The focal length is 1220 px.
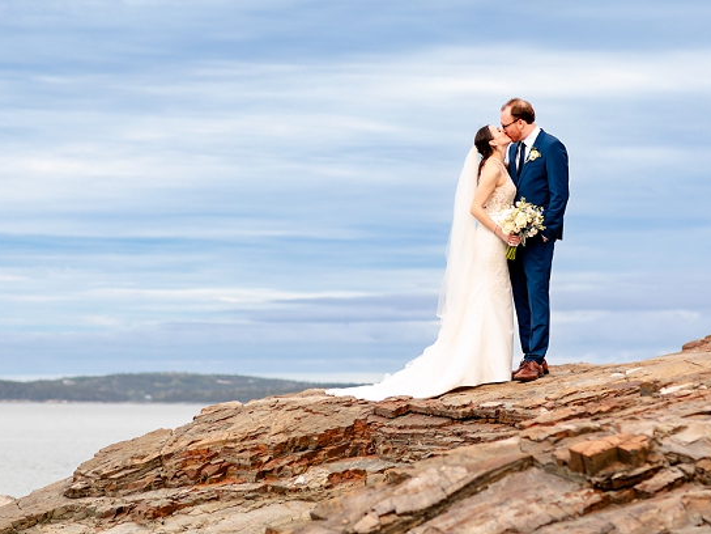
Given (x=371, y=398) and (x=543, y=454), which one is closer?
(x=543, y=454)

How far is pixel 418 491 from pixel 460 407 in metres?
3.18

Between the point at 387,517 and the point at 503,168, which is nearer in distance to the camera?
the point at 387,517

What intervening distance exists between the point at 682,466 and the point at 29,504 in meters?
9.45

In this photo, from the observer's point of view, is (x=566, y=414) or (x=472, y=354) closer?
(x=566, y=414)

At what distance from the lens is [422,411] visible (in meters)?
17.2

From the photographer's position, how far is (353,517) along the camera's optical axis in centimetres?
1406

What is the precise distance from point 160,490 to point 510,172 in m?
7.26

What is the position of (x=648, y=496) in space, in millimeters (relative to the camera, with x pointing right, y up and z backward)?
(3103, -2437, -13339)

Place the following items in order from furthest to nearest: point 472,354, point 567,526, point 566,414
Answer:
1. point 472,354
2. point 566,414
3. point 567,526

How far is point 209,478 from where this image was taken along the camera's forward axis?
682 inches

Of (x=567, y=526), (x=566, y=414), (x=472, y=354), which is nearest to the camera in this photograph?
(x=567, y=526)

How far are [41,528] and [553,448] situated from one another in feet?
23.9

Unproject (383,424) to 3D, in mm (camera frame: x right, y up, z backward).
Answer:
(384, -2208, -17212)

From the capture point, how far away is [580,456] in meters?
13.8

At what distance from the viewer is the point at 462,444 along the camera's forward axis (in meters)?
16.1

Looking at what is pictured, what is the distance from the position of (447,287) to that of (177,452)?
5.02 m

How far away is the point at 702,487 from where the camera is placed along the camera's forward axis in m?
13.3

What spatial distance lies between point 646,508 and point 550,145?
7377 mm

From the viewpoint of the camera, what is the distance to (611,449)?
13.7m

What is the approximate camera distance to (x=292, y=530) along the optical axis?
1408cm

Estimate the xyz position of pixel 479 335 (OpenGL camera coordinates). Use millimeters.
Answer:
(1884, -1053, -18986)

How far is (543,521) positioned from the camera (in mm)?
13179
